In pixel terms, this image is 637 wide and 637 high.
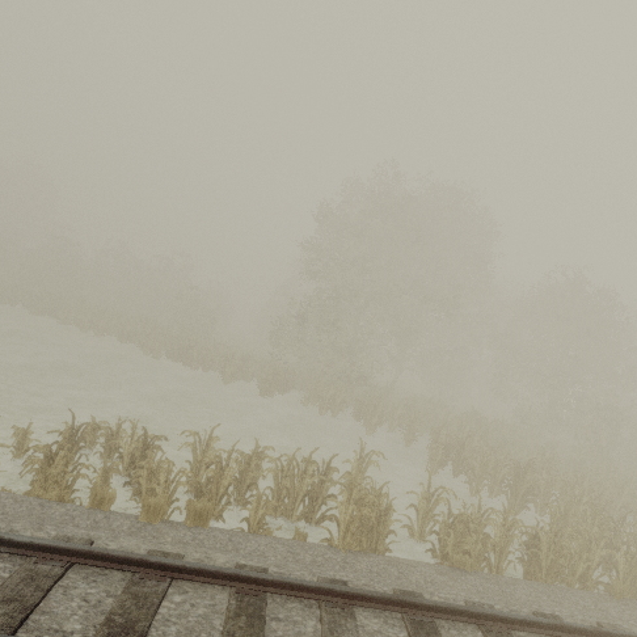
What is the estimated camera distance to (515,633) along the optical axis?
5677 mm

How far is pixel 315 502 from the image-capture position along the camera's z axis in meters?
9.22

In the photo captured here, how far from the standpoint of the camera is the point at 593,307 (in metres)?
26.8

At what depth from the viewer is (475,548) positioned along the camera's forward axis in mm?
8494

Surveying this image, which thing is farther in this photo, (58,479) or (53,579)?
(58,479)

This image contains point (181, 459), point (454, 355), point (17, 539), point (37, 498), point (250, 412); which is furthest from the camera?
point (454, 355)

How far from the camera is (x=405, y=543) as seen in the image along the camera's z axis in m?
9.90

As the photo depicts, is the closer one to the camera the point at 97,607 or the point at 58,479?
the point at 97,607

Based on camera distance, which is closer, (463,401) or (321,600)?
(321,600)

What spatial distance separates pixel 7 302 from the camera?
32455 millimetres

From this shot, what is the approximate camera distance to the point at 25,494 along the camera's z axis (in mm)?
7198

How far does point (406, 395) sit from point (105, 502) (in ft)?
88.0

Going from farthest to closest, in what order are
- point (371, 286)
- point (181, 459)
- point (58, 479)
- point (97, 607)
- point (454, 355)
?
point (454, 355)
point (371, 286)
point (181, 459)
point (58, 479)
point (97, 607)

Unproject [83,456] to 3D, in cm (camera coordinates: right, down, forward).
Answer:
(-573, 346, 1067)

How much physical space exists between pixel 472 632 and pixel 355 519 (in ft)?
8.87

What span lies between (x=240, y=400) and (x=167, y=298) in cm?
2655

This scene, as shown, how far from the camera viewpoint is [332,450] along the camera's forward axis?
16.2m

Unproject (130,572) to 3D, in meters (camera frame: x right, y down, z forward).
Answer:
(-2.42, 3.32, 5.46)

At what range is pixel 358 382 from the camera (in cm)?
2421

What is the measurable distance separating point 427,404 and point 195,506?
18256mm

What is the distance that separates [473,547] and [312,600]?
4679mm
